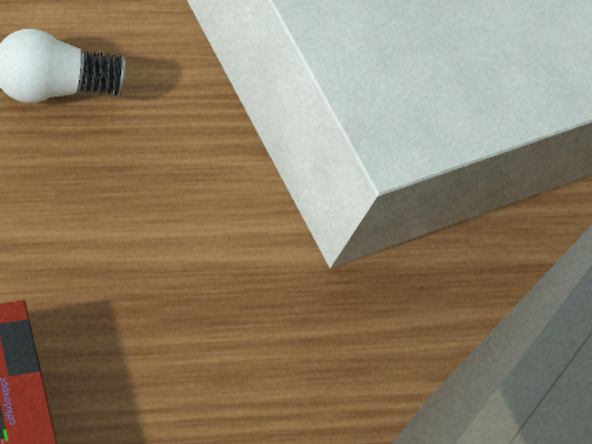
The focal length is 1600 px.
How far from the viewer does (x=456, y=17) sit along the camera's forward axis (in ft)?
1.969

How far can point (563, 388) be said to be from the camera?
33.4 centimetres

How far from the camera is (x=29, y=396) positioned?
1.704 feet

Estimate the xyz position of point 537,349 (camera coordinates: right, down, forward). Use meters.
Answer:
(0.050, 0.027, 0.336)

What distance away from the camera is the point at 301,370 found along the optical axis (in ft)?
1.912

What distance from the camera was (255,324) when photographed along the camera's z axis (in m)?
0.586

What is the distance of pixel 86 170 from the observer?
0.597 meters

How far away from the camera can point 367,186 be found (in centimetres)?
55.9

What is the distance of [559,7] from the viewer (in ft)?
2.020

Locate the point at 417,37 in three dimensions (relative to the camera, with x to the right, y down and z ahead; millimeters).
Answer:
(44, -68, 591)

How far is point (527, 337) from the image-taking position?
36.0cm
